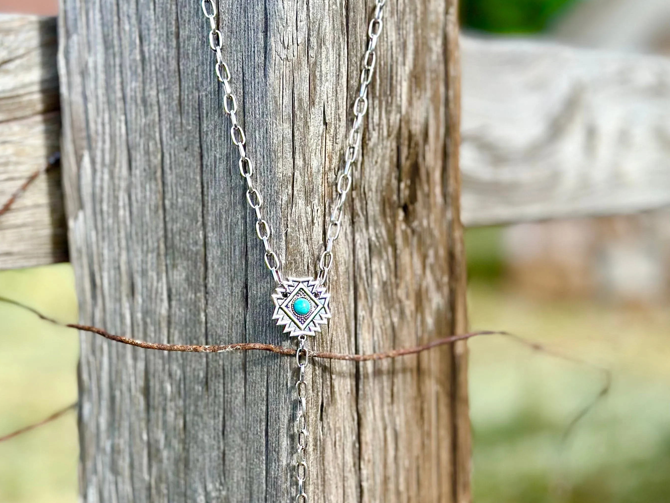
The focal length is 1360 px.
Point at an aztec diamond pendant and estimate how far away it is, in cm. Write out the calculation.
Location: (301, 306)
Edge pixels: (298, 278), (304, 336)
Size in pixels = sqrt((304 - 298)**2 + (336 - 278)**2) = 58 px
True size ~ 2.3 cm
Distance = focal length * true size / size in pixels = 1360 * 2.3 / 58 = 53.9 cm
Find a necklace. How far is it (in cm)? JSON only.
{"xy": [298, 313], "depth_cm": 53.6}
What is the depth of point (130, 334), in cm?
55.0
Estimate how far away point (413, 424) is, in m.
0.579
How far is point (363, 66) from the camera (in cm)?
54.6
